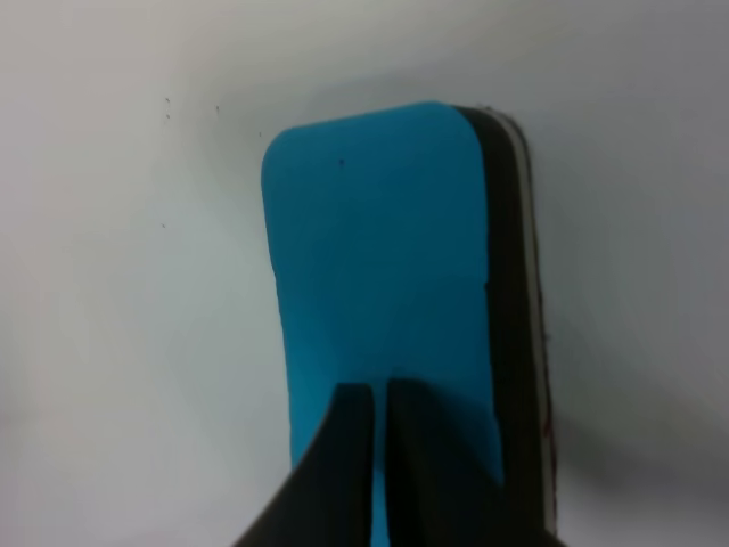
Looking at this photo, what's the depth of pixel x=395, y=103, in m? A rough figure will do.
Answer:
Somewhere near 0.13 m.
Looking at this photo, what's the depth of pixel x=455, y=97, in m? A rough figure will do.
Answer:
Somewhere near 0.12 m.
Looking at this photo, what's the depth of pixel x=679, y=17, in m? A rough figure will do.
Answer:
Somewhere near 0.10 m.
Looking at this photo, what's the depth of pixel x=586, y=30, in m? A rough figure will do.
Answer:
Somewhere near 0.10 m.
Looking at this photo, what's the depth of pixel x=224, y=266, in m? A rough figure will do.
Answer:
Somewhere near 0.16 m.
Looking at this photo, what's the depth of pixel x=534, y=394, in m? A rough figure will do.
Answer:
Somewhere near 0.11 m.
